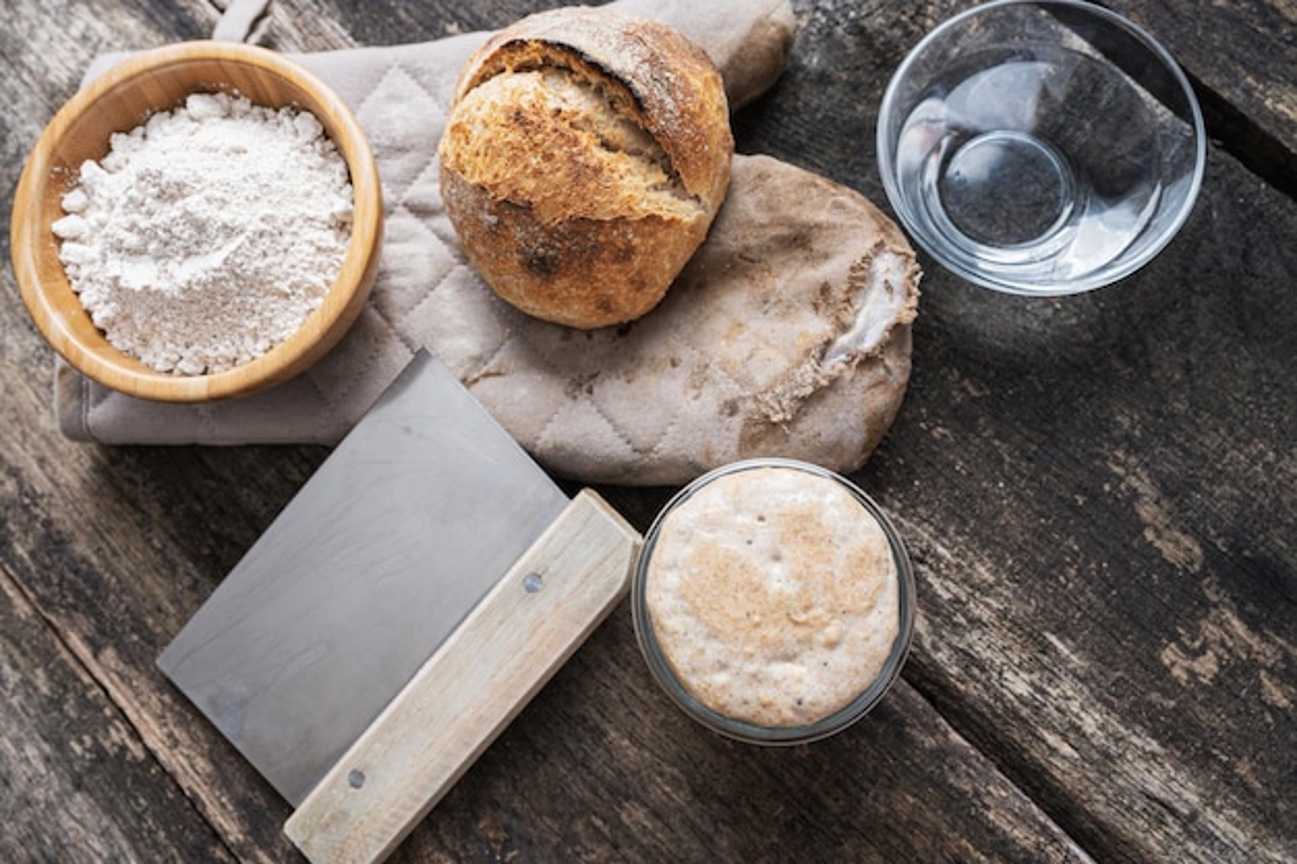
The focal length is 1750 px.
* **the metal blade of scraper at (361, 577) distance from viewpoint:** 24.6 in
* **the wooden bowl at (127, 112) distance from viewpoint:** 24.2 in
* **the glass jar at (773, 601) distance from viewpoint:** 22.4 in
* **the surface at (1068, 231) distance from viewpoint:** 25.3 in
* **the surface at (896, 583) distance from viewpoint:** 23.0 in
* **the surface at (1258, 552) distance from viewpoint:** 24.7 in
